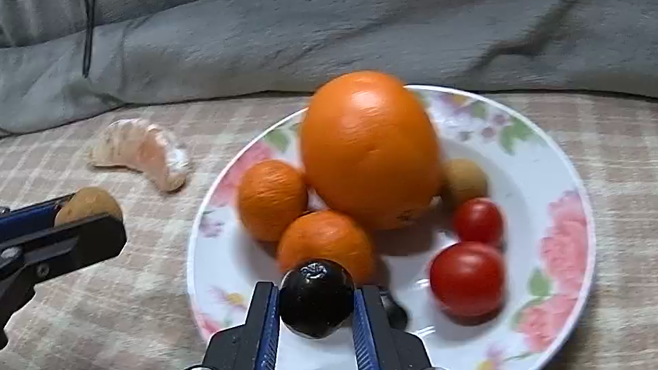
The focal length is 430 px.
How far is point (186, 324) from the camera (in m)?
0.203
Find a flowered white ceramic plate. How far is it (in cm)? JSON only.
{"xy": [533, 178], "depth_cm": 18.0}
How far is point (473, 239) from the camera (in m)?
0.172
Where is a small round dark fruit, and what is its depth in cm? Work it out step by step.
Pixel: (317, 290)
Opposite edges: (286, 323), (345, 269)
Span in the image = √((345 - 286)² + (323 - 269)²) = 80 px
Real span ≈ 2.3 cm
Distance = focal length · real span / span in the image = 430 · 2.3 / 80 = 12.4 cm
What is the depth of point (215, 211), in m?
0.207
